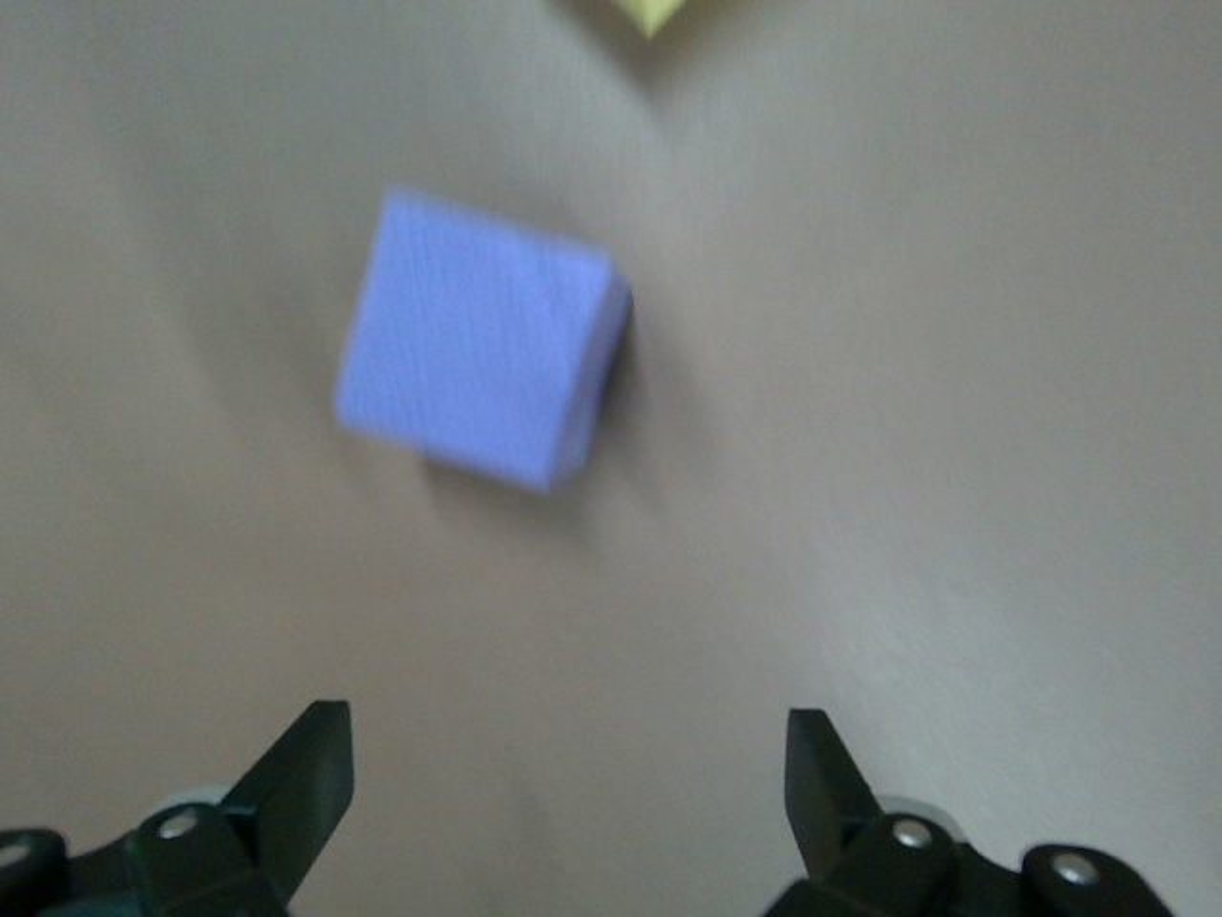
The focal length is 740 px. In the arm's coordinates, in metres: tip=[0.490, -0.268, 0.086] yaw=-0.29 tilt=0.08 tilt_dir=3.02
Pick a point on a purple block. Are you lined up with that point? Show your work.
Purple block: pixel (489, 319)
Spot straight below the gripper: (608, 619)
Gap right in the picture ≈ -0.022 m
Gap up in the picture ≈ 0.097 m
Picture right, in the arm's axes = (cos(yaw), sin(yaw)) = (cos(-0.29), sin(-0.29)) = (0.958, -0.286)
Picture up, in the arm's axes = (-sin(yaw), cos(yaw)) = (0.286, 0.958)
Move = gap right × picture right + gap up × picture up = -0.022 × (0.958, -0.286) + 0.097 × (0.286, 0.958) = (0.007, 0.099) m
New position = tip + move = (0.490, -0.268) + (0.007, 0.099) = (0.497, -0.169) m
Distance to move = √(0.007² + 0.099²) = 0.099 m
Lined up (within 0.02 m)? 0.099 ≥ 0.02, so no
